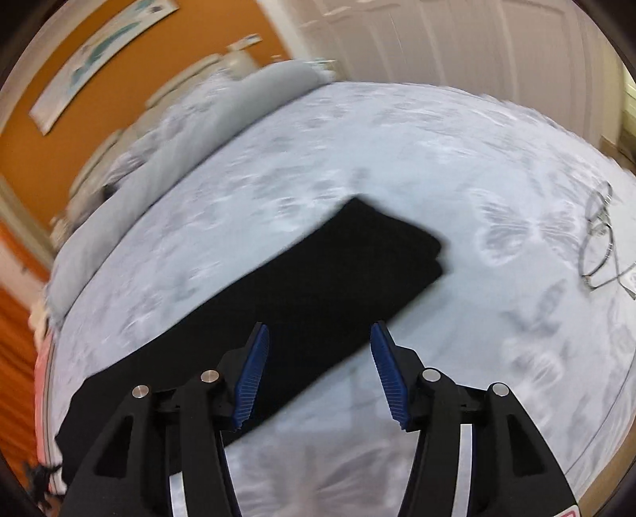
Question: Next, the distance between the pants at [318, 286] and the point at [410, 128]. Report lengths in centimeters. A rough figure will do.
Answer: 29

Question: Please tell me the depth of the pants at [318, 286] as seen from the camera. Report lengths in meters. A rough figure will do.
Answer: 0.21

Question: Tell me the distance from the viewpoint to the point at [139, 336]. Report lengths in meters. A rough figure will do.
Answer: 0.31

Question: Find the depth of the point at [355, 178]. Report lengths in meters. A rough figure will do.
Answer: 0.29

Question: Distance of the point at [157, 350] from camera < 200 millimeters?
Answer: No

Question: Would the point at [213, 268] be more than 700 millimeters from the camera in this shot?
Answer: No

